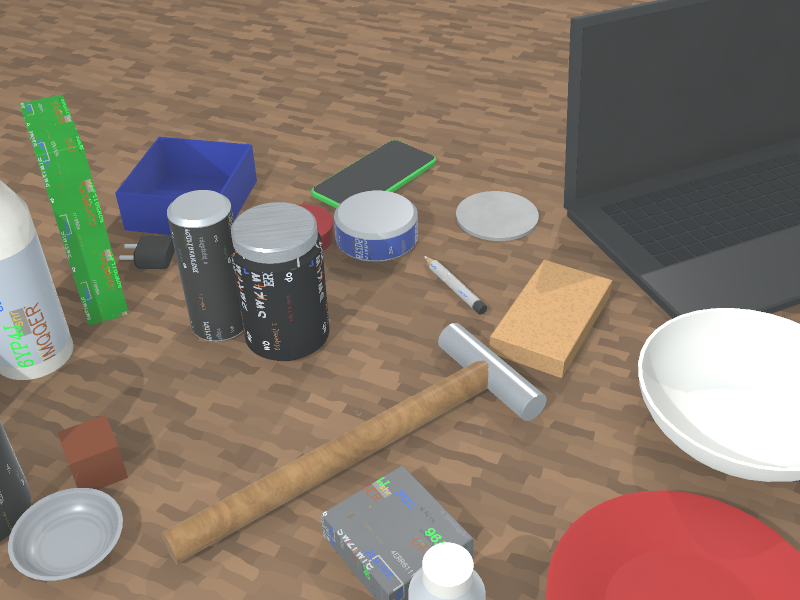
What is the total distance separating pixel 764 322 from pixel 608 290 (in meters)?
0.143

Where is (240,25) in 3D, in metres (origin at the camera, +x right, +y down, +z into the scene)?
(-0.239, -0.412, 1.369)

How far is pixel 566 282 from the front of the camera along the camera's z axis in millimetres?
853

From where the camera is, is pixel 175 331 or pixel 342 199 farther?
pixel 342 199

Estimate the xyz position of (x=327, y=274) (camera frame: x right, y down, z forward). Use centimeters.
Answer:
(-7.2, -2.5, 90.2)

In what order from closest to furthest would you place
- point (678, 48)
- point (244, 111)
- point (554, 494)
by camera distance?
1. point (554, 494)
2. point (678, 48)
3. point (244, 111)

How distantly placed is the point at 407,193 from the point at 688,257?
30.8 cm

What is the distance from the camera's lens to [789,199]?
0.969 meters

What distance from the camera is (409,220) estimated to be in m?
0.910

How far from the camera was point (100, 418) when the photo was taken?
0.708 meters

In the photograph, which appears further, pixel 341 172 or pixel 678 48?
pixel 341 172

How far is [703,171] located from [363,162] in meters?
0.381

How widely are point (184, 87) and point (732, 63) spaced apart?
688mm

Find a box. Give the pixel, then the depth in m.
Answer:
[75,207], 0.772 m

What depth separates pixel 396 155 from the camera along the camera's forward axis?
1058mm

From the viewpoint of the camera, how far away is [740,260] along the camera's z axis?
890mm

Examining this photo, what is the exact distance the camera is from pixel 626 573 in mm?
633

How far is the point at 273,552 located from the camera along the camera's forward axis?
0.656 metres
